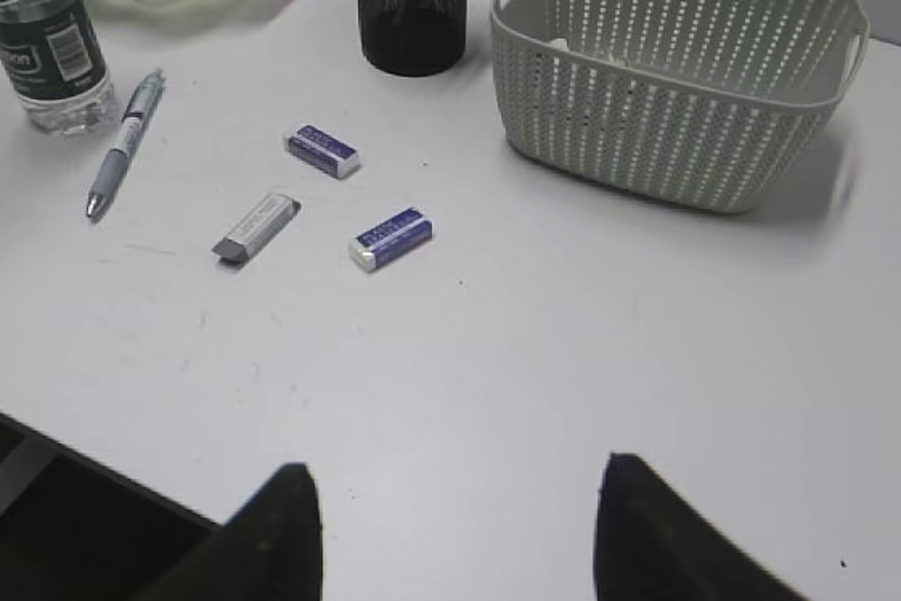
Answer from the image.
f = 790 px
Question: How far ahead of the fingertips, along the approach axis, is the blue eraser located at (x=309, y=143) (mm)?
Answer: Still 411 mm.

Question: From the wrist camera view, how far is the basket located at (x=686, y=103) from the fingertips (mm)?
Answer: It's 358 mm.

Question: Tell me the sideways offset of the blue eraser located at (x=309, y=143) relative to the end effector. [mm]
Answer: Best guess: 89 mm to the left.

